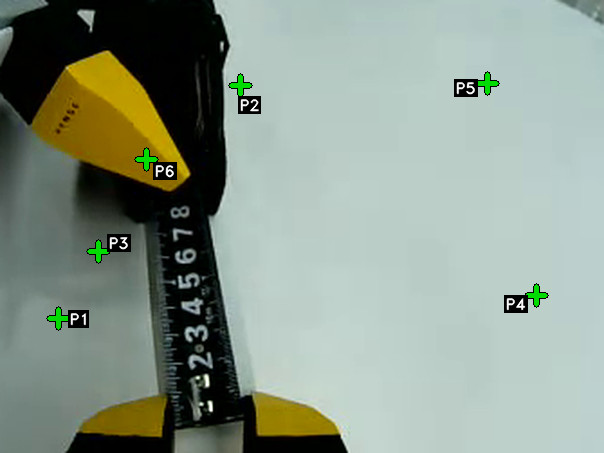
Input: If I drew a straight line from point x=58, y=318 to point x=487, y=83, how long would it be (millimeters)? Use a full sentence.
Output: The distance of point x=58, y=318 from point x=487, y=83 is about 313 mm.
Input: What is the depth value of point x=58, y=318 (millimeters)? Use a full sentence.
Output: The camera sees point x=58, y=318 at a depth of 127 mm.
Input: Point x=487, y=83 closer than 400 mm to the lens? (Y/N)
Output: Y
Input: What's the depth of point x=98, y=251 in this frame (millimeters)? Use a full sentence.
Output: Looking through the camera, point x=98, y=251 is about 144 mm away.
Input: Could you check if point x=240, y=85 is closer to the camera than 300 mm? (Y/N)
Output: Y
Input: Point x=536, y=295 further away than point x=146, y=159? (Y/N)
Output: Y
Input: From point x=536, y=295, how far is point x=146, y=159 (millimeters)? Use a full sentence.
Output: The real-world distance between point x=536, y=295 and point x=146, y=159 is approximately 197 mm.
